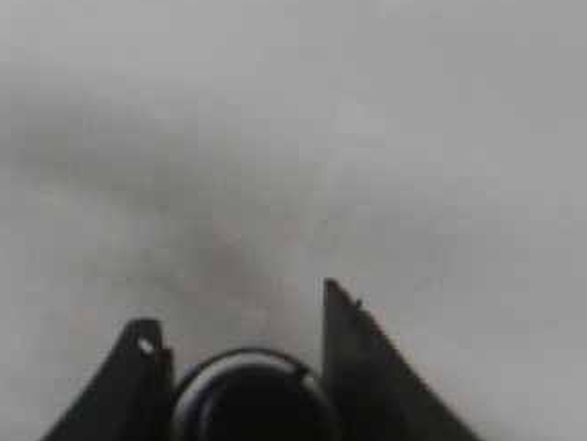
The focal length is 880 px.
In this picture, how far from the camera is point column 575, row 396? Answer in millimetres.
181

I want to know how far point column 467, row 389 is from the camera. Answer in millimetres.
187

Tell me the distance between the camera and point column 402, row 101. Answer in millimetres.
176

Need the closer of point column 150, row 168 and point column 225, row 407 to the camera.
point column 225, row 407

